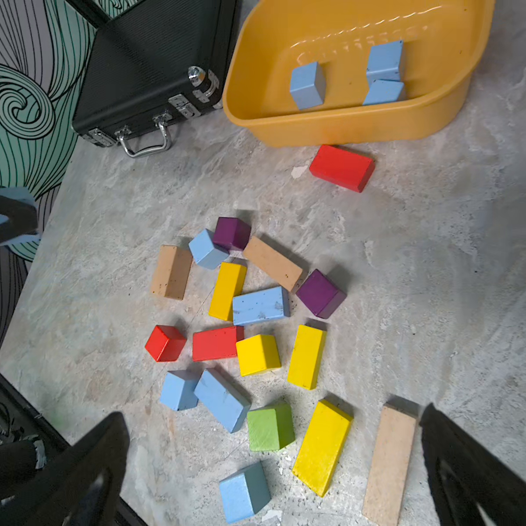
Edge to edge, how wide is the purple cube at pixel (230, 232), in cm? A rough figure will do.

4 cm

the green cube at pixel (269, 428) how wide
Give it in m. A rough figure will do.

0.04 m

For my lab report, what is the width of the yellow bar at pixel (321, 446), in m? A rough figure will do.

0.03 m

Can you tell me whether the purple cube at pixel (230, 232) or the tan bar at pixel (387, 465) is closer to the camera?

the tan bar

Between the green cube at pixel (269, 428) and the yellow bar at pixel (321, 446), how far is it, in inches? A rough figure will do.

2 in

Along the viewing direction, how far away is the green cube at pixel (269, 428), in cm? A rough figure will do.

25 cm

